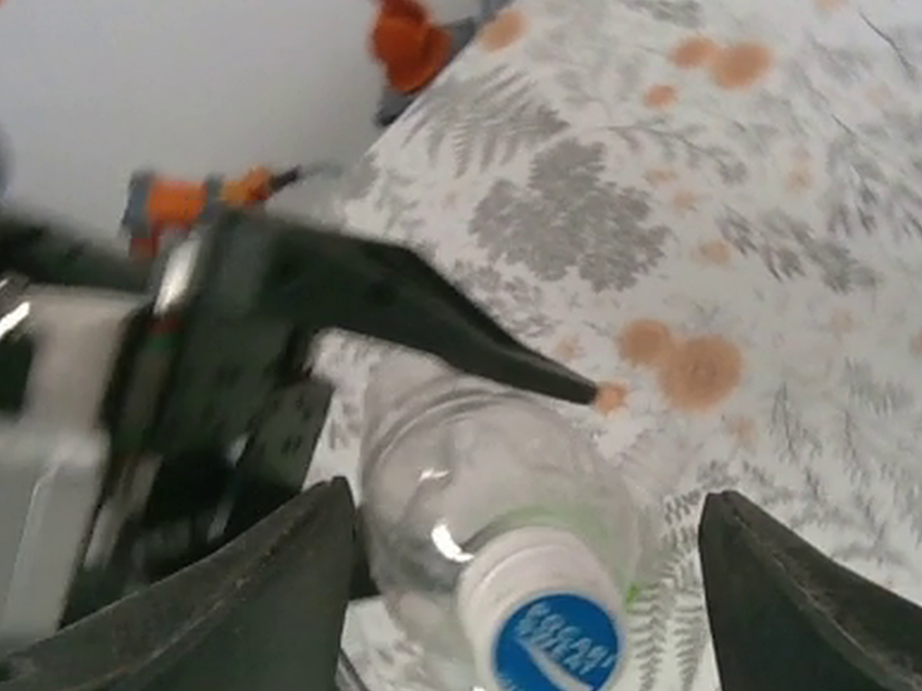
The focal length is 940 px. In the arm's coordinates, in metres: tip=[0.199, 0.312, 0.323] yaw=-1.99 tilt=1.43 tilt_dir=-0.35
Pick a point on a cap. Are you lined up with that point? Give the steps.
Cap: at (539, 604)
Where the gripper would land if lowered straight down: (613, 575)
Error right in the picture ≈ -0.011 m
Error up in the picture ≈ -0.007 m
Picture right, in the arm's axes = (cos(yaw), sin(yaw)) = (cos(-1.99), sin(-1.99)) = (-0.407, -0.913)
Picture up, in the arm's axes = (-sin(yaw), cos(yaw)) = (0.913, -0.407)
Move = error right × picture right + error up × picture up = -0.011 × (-0.407, -0.913) + (-0.007) × (0.913, -0.407) = (-0.002, 0.013) m
Goal = tip + move = (0.199, 0.312) + (-0.002, 0.013) = (0.197, 0.325) m
Distance to move = √((-0.002)² + 0.013²) = 0.013 m
Lined up (within 0.02 m)? 0.013 < 0.02, so yes
